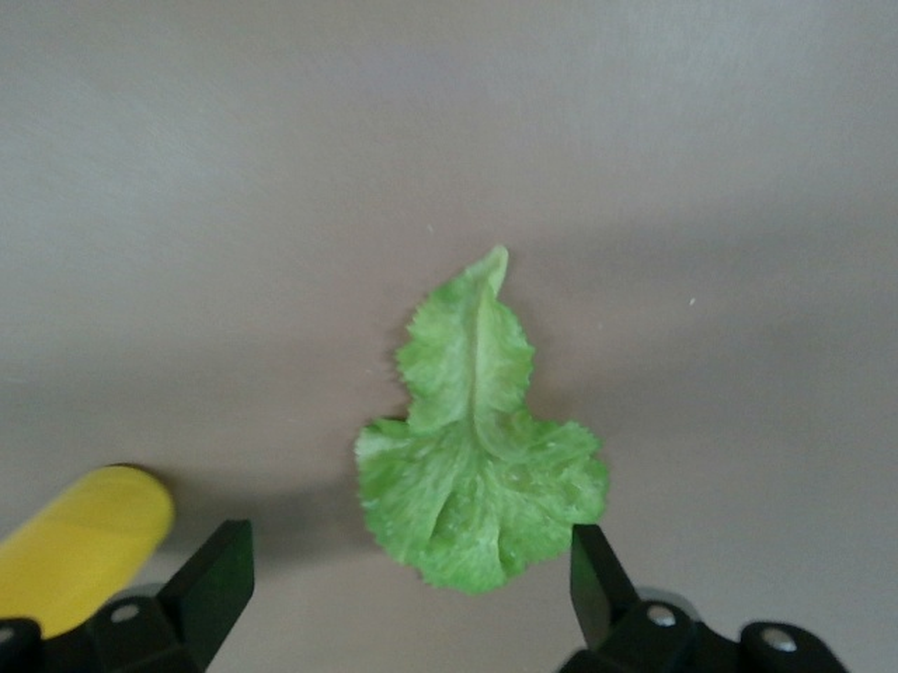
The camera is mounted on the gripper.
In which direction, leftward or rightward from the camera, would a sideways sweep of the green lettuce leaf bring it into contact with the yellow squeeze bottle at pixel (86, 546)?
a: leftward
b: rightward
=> a
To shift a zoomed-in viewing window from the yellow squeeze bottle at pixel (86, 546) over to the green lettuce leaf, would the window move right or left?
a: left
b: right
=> b
